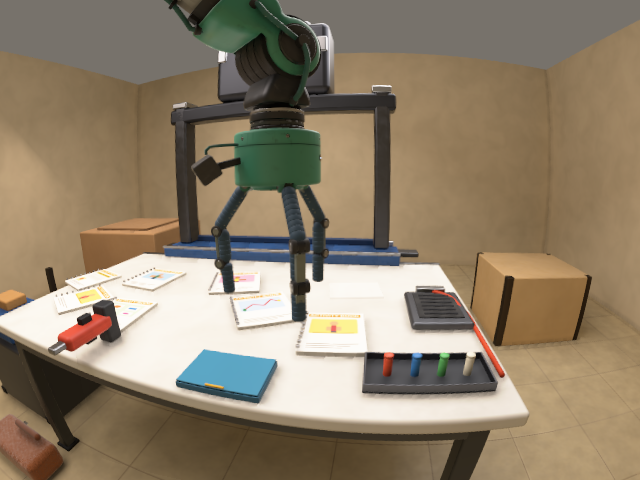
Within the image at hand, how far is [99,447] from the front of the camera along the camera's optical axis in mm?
1110

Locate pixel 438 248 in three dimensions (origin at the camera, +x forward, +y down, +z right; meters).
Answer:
(4.227, 0.117, 1.625)

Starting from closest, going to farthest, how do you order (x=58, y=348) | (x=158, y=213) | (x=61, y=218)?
(x=58, y=348), (x=61, y=218), (x=158, y=213)

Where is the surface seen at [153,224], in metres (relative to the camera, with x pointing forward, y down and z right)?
(2.408, -0.127, -1.366)

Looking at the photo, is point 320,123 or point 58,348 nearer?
point 58,348

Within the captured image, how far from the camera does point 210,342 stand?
0.916 m

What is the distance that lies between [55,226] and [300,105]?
429.5cm

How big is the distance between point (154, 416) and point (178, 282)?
79.6 cm

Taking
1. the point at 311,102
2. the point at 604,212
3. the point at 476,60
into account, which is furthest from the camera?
the point at 476,60

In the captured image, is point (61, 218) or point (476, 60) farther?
point (476, 60)

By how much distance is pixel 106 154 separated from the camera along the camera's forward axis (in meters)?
3.939

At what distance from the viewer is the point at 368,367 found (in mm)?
787

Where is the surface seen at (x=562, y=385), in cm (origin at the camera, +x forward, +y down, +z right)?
(150.3, 92.7, 154.5)

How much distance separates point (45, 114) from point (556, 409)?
216.41 inches

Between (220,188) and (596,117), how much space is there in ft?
16.513

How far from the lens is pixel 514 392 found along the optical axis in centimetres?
62.2

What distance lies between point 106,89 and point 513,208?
241.74 inches

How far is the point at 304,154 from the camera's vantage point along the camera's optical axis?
327 millimetres

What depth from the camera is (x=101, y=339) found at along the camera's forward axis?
0.850m

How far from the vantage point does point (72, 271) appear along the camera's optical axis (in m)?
3.394

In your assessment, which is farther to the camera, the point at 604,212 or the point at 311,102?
the point at 604,212

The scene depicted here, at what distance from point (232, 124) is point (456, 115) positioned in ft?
10.201

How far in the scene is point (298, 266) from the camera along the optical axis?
30.8 centimetres
